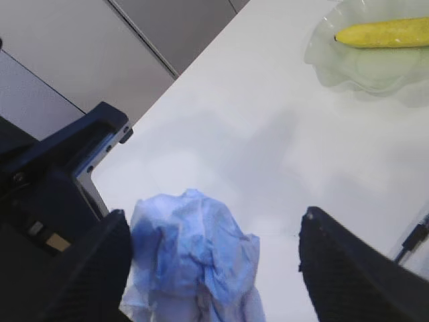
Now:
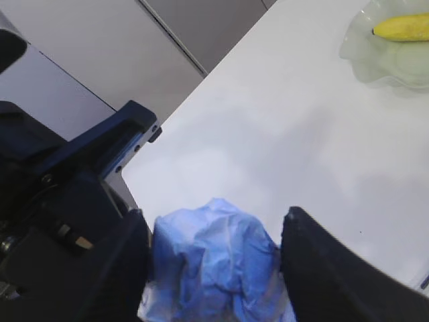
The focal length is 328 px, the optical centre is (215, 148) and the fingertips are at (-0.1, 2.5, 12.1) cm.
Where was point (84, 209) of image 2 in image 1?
[59, 207]
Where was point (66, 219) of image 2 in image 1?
[39, 217]
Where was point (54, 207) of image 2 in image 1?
[26, 205]
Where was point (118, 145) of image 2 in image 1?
[90, 146]
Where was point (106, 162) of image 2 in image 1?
[77, 161]
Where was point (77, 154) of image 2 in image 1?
[49, 153]
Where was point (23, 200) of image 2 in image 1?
out of view
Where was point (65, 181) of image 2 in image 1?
[37, 180]
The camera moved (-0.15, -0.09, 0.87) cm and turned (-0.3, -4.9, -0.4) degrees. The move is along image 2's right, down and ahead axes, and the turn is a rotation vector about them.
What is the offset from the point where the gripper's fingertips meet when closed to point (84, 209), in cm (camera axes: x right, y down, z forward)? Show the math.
Same point in image 1: (59, 207)
Lens distortion: small
With the camera's turn undone = (59, 207) rotated by (0.3, 4.9, 0.4) degrees = (92, 202)
Disparity in x = 92 - 84 = 8 px, too small to triangulate
Depth ≈ 16.9 cm
Right of the camera = (x - centre x) * depth / focal length = (84 - 215) * 16.9 / 328 = -6.7 cm
Down from the camera = (y - centre y) * depth / focal length = (209 - 148) * 16.9 / 328 = 3.1 cm
From the fingertips = (right, down, depth) - fingertips = (-6.7, 3.1, 16.9) - (-0.1, 2.5, 12.1) = (-6.6, 0.6, 4.8) cm
If I closed now, would that point be between the fingertips? no
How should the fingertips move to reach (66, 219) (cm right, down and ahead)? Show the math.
Same point in image 1: (39, 217)
Lens distortion: small
With the camera's turn undone = (39, 217) rotated by (0.3, 4.9, 0.4) degrees = (73, 211)
Disparity in y = 211 - 219 = -8 px, too small to triangulate
Depth ≈ 16.6 cm
Right of the camera = (x - centre x) * depth / focal length = (66 - 215) * 16.6 / 328 = -7.5 cm
Down from the camera = (y - centre y) * depth / focal length = (219 - 148) * 16.6 / 328 = 3.6 cm
From the fingertips = (right, down, depth) - fingertips = (-7.5, 3.6, 16.6) - (-0.1, 2.5, 12.1) = (-7.4, 1.1, 4.5) cm
If I closed now, would that point be between the fingertips? no
